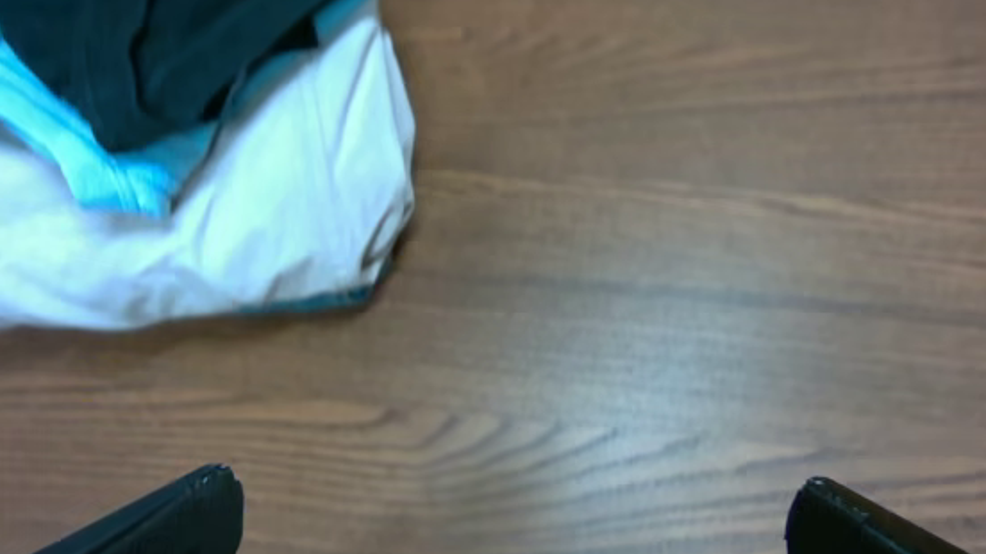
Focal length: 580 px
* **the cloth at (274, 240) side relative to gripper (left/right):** Left.
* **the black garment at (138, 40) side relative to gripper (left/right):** Left.
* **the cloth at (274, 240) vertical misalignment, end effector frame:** 3 cm down.
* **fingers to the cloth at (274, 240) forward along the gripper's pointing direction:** 20 cm.
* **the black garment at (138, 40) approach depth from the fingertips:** 19 cm.
